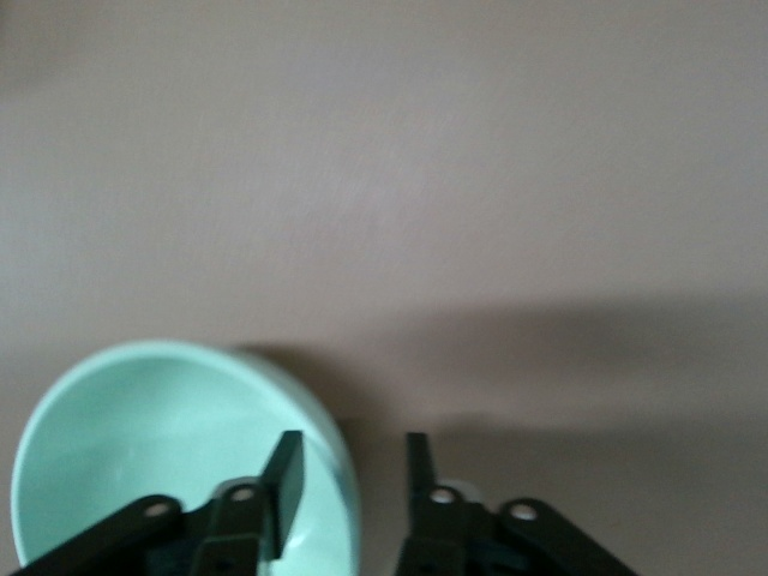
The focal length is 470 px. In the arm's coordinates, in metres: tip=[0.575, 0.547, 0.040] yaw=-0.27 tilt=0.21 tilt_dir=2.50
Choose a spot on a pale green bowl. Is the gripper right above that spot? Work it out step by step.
Pale green bowl: at (174, 419)
Spot straight below the gripper: (376, 427)
Error right in the image ≈ -0.091 m
Error up in the image ≈ 0.001 m
Image right, in the arm's axes = (cos(yaw), sin(yaw)) = (cos(-0.27), sin(-0.27)) = (0.964, -0.267)
Image up, in the arm's axes = (-sin(yaw), cos(yaw)) = (0.267, 0.964)
Move = error right × image right + error up × image up = -0.091 × (0.964, -0.267) + 0.001 × (0.267, 0.964) = (-0.087, 0.025) m
Goal = tip + move = (0.575, 0.547) + (-0.087, 0.025) = (0.488, 0.572) m
Distance to move = √((-0.087)² + 0.025²) = 0.091 m
Lined up (within 0.02 m)? 0.091 ≥ 0.02, so no
